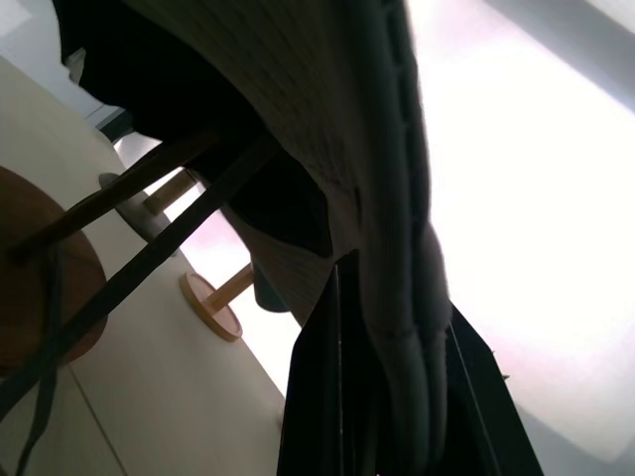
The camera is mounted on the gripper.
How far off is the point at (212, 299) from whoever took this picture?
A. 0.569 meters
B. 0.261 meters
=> A. 0.569 meters
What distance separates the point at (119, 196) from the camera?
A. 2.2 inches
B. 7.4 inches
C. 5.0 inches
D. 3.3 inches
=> B. 7.4 inches
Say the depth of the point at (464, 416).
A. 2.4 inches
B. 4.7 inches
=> A. 2.4 inches
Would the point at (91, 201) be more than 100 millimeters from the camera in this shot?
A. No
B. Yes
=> B. Yes
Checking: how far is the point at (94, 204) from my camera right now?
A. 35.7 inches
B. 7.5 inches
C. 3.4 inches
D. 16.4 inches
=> B. 7.5 inches
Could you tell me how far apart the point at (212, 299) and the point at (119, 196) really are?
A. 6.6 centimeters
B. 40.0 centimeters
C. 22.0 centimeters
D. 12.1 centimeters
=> B. 40.0 centimeters
